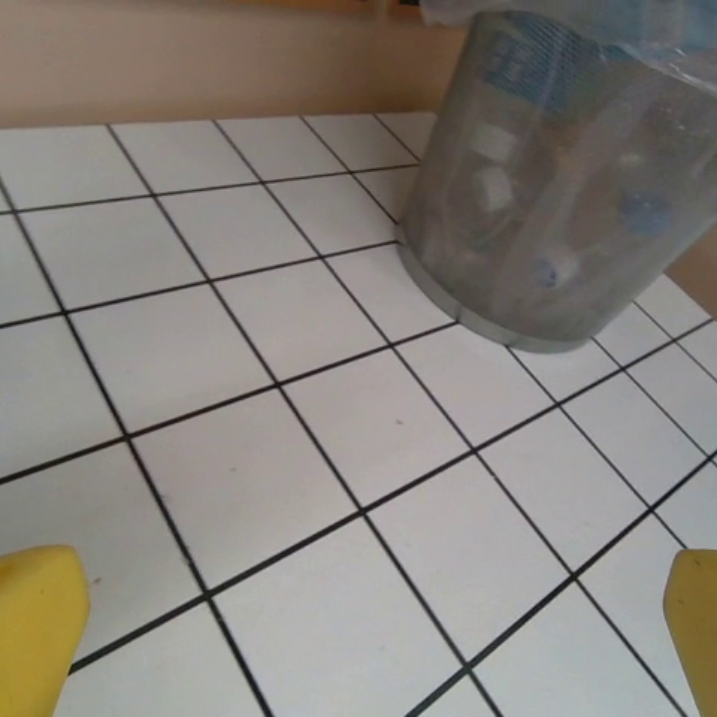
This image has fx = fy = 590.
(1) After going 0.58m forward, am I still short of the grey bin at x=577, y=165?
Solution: No
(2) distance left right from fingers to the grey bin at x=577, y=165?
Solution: Roughly 5.0in to the right for the grey bin at x=577, y=165.
